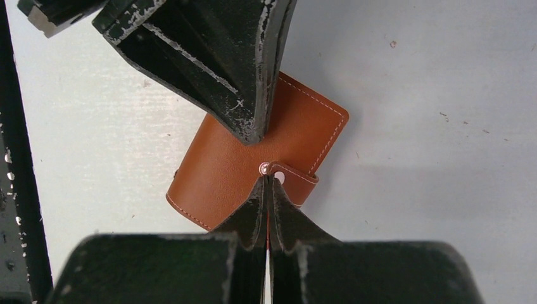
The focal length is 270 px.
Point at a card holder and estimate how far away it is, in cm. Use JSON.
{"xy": [222, 167], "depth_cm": 15.8}
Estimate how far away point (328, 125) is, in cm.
15.1
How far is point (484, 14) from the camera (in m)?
0.167
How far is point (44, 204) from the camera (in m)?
0.197
